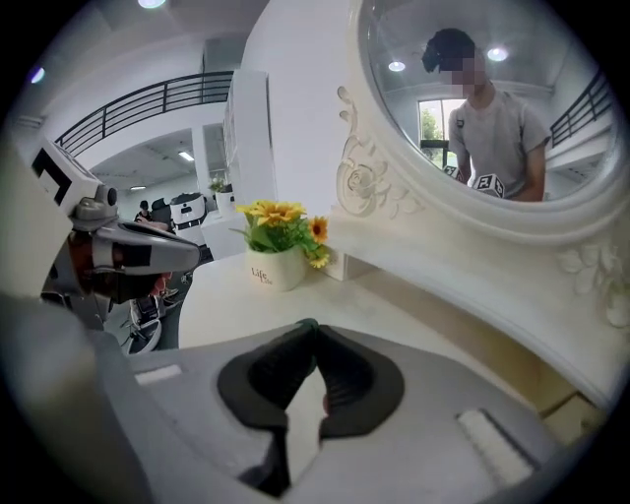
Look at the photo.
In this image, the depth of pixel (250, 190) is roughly 1.012 metres.
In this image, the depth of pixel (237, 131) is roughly 0.815 metres.
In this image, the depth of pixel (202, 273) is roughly 0.346 metres.
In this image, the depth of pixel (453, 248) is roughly 0.187 metres.
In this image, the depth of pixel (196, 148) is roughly 1.927 metres.
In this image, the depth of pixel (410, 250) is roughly 0.209 metres.
